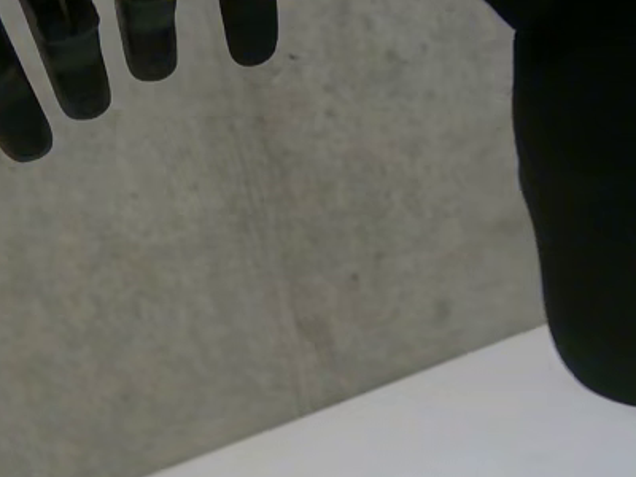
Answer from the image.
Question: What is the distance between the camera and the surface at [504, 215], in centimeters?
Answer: Somewhere near 86.3 centimeters.

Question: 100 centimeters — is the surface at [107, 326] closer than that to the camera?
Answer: Yes

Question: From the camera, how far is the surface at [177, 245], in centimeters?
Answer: Looks like 69.4 centimeters.

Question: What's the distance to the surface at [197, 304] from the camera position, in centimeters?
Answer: Its depth is about 70.8 centimeters.

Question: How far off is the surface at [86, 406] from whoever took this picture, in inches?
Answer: About 26.3 inches.

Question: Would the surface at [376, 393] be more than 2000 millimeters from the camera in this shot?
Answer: No

